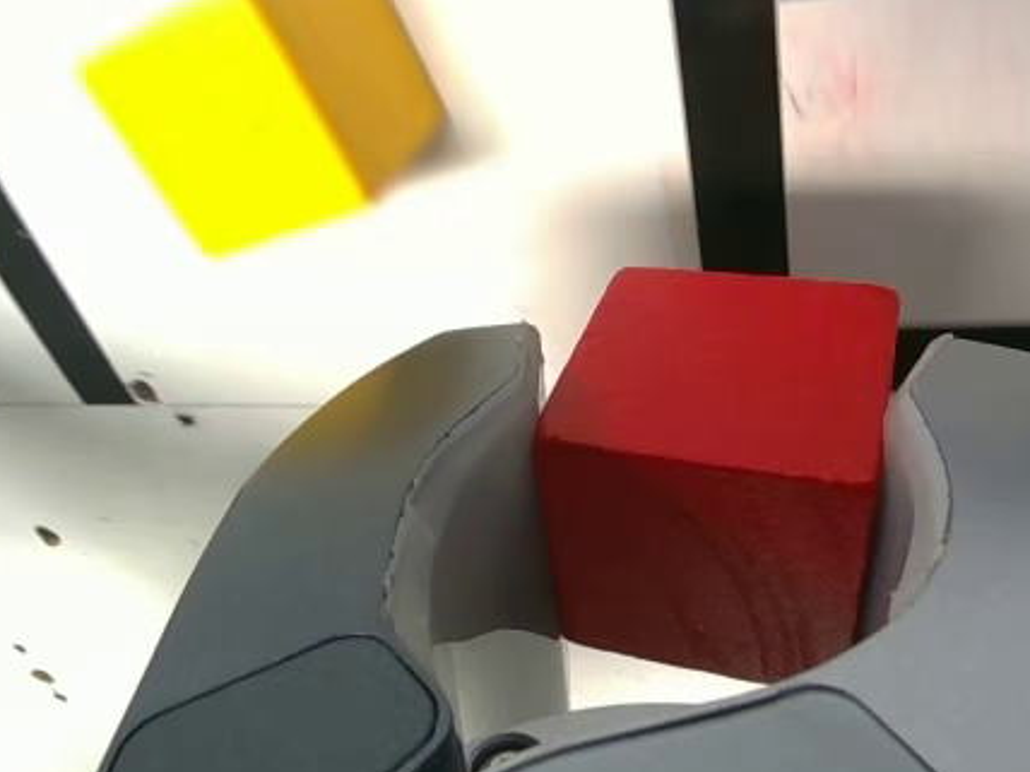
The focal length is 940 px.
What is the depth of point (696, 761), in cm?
5.9
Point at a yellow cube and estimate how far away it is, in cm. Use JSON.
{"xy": [277, 97], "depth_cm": 15.1}
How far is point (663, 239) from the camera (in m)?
0.198
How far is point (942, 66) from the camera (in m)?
0.162
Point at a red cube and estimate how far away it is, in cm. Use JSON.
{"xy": [706, 559], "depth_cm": 10.9}
